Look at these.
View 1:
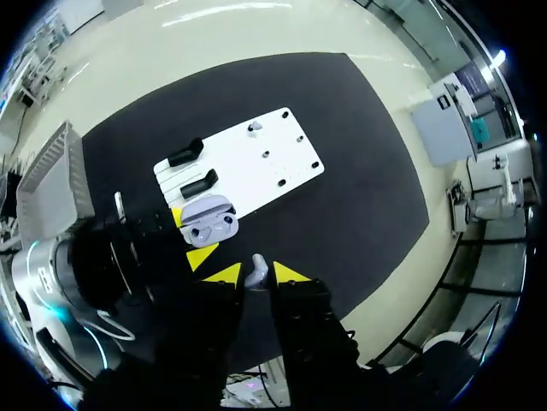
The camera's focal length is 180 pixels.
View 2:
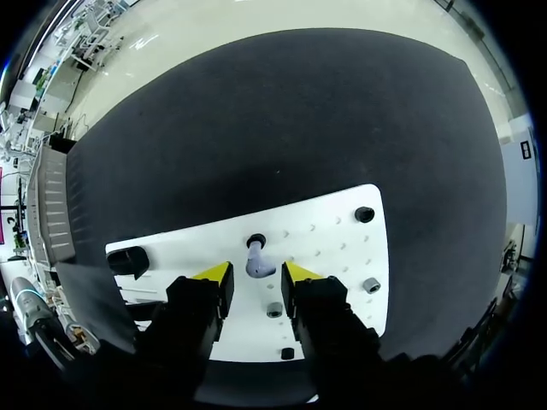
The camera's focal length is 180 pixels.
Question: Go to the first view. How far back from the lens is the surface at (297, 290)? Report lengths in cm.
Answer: About 8.8 cm.

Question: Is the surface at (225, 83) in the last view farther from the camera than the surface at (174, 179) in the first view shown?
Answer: No.

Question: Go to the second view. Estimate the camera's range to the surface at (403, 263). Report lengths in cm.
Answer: About 11.8 cm.

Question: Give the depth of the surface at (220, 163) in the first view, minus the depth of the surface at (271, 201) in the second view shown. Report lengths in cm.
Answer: 17.6 cm.

